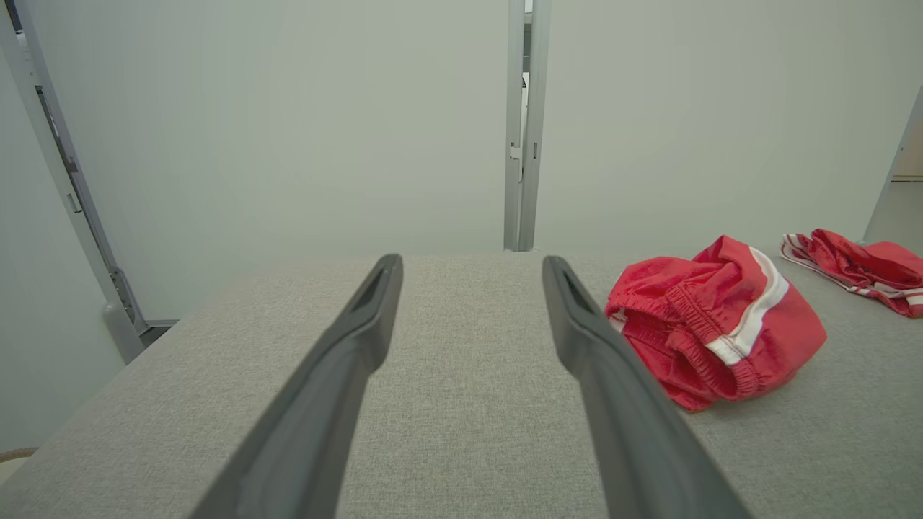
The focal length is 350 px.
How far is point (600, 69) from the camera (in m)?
0.742
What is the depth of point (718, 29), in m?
0.716
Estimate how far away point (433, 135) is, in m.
0.787
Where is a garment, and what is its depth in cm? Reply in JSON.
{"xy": [714, 324], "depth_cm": 25.8}
